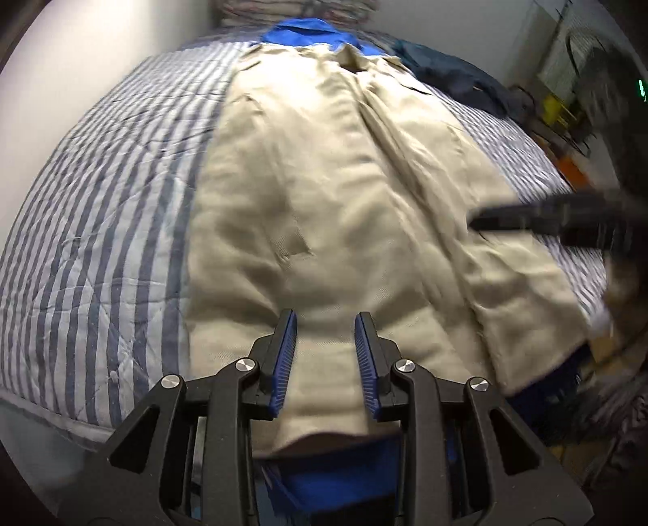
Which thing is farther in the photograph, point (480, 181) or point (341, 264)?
point (480, 181)

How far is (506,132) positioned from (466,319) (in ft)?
1.596

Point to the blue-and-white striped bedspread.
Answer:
(105, 211)

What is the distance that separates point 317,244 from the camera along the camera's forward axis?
0.140 m

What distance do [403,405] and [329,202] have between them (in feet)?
0.398

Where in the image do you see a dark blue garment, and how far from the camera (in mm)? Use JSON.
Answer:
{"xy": [458, 81], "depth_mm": 399}

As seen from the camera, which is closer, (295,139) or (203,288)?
(203,288)

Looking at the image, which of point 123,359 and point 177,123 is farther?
point 177,123

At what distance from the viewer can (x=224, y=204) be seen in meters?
0.145

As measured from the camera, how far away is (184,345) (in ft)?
0.376

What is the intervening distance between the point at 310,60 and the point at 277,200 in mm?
276

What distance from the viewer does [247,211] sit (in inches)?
5.68

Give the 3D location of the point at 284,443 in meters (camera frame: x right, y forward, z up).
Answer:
(-0.018, 0.088, -0.083)

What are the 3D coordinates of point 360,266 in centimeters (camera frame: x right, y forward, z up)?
(2.0, 13.5, -0.4)

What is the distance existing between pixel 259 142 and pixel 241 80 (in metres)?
0.118

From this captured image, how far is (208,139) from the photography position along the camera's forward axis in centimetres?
20.2

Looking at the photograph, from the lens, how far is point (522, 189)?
0.262 metres

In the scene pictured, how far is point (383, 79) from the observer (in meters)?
0.302

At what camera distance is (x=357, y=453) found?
0.325 ft
